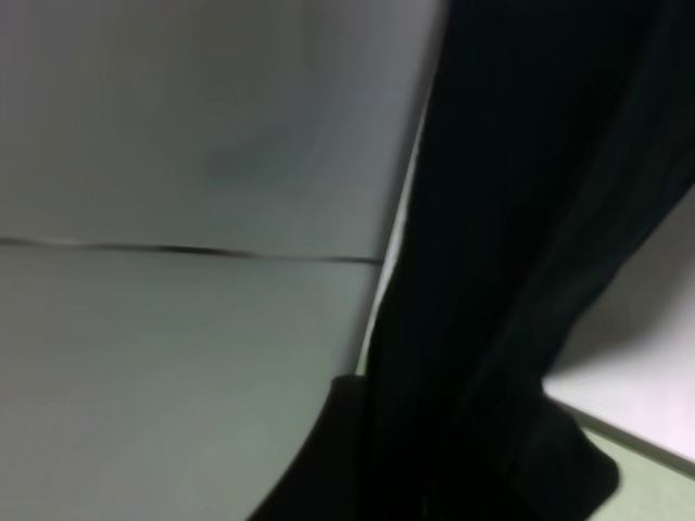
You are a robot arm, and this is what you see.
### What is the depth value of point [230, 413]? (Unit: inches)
22.1in.

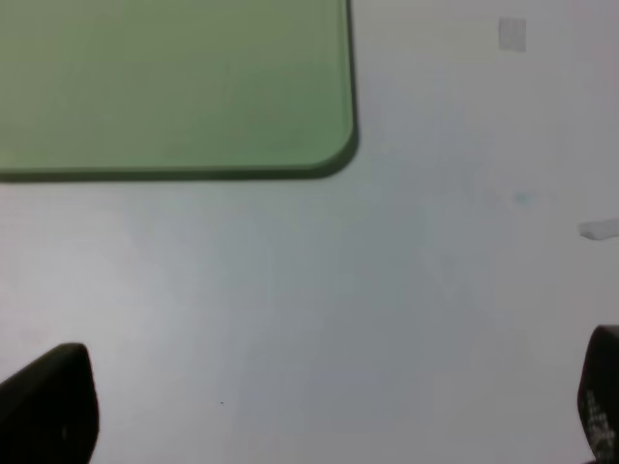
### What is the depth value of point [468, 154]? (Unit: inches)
16.1in.

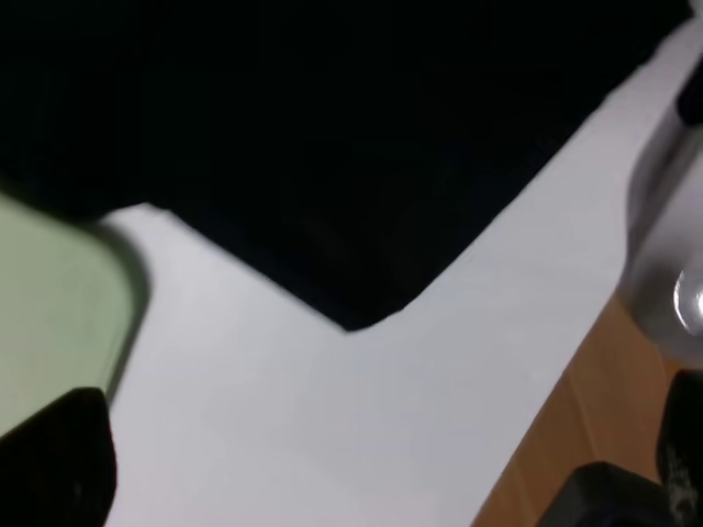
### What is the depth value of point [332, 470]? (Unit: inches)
14.7in.

